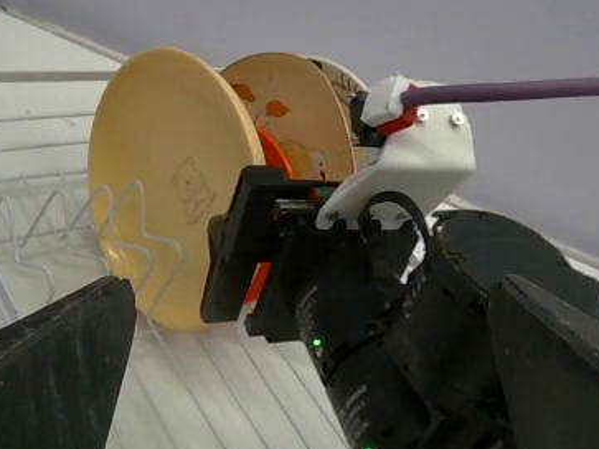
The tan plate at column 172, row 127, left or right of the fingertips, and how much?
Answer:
It's 10.6 cm to the left.
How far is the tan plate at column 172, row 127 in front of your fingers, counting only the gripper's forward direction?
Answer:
Roughly 24.7 cm ahead of the tips.
